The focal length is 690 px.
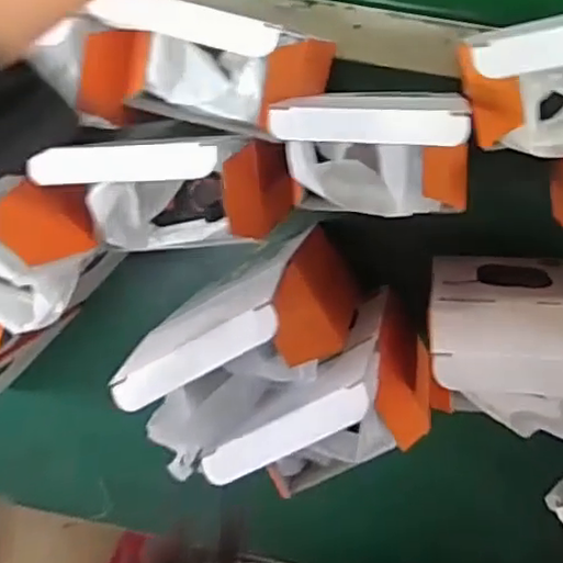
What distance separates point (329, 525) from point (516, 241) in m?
0.272

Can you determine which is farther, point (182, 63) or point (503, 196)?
point (503, 196)

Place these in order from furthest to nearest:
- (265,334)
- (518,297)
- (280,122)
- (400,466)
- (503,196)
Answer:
(400,466) > (503,196) > (518,297) > (265,334) > (280,122)

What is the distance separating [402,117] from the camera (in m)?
0.315

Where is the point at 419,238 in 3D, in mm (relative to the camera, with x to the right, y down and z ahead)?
(105, -32, 515)

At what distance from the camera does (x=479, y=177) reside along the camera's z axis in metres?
0.501

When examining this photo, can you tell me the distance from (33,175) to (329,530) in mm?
380

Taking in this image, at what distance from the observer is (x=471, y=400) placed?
0.363 m

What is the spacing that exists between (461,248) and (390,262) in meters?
0.055

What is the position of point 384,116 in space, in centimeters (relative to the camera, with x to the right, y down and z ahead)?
(4.9, -7.8, 31.7)

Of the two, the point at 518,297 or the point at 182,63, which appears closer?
the point at 182,63

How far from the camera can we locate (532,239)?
0.496 metres

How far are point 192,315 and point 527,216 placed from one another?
0.253m

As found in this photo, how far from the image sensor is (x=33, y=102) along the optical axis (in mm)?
237

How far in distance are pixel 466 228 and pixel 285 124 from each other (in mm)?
235

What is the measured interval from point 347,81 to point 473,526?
36.5 centimetres

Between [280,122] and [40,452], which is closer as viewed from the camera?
[280,122]

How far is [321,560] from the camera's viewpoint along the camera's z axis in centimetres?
58.9

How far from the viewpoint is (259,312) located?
355 millimetres

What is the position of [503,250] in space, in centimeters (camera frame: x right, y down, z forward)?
(16.7, -2.3, 50.6)

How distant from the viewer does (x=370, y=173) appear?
1.162 ft

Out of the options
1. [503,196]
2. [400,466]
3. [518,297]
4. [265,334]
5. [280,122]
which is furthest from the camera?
[400,466]

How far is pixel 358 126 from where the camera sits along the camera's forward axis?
0.322 m
